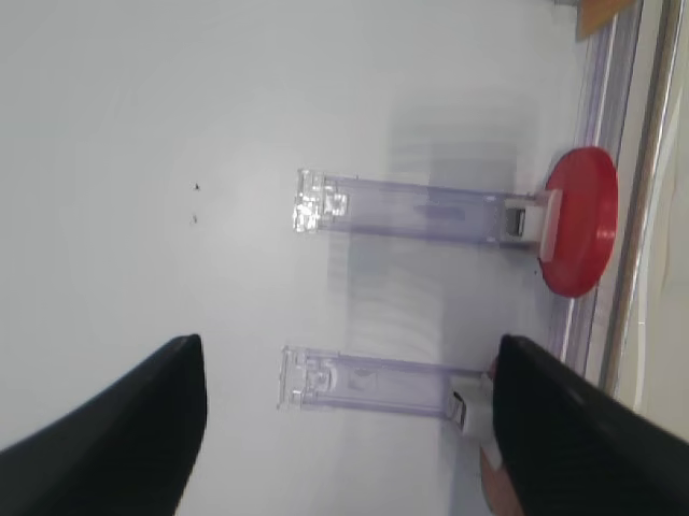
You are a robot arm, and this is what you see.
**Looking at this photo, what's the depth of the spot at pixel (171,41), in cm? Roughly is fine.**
32 centimeters.

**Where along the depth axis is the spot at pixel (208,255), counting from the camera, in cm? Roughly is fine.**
33 centimeters.

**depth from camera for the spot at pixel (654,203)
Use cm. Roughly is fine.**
32 centimeters.

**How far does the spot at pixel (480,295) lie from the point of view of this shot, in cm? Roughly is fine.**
33 centimeters.

